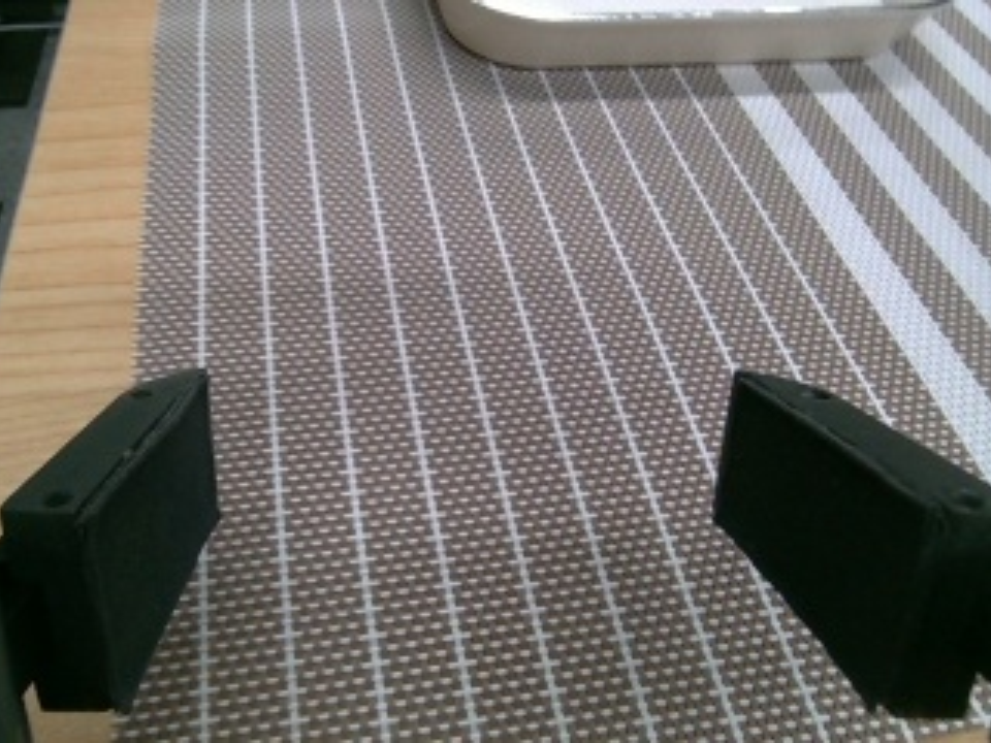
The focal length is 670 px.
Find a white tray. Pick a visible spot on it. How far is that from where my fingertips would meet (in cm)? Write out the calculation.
Where the fingertips would meet: pixel (466, 416), depth ≈ 11.4 cm
White tray: pixel (682, 32), depth ≈ 17.2 cm
Forward = object depth − fingertip depth = 17.2 − 11.4 = 5.8 cm
Right of the fingertips ≈ 6.1 cm
Down from the fingertips ≈ -9.5 cm
Total distance = √(forward² + right² + down²) = √(5.8² + 6.1² + (-9.5)²) = 12.7 cm
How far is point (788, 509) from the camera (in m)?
0.081
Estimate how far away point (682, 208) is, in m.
0.156
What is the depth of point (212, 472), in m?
0.097
